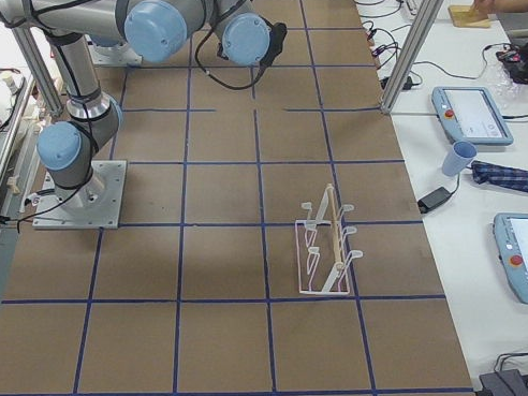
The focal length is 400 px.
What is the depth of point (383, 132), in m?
1.357
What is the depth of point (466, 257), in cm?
121.0
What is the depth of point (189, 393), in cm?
95.0
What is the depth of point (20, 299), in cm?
106.6
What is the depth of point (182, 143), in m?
1.347
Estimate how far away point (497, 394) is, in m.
0.936
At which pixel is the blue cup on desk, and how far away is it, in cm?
(462, 152), 130.8 cm
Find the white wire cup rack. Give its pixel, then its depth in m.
(324, 258), 1.118 m
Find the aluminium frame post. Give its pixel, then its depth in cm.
(408, 58), 121.8 cm
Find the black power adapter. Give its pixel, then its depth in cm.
(439, 195), 129.9 cm
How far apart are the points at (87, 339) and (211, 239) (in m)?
0.431
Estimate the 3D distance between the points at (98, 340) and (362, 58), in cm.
142.1
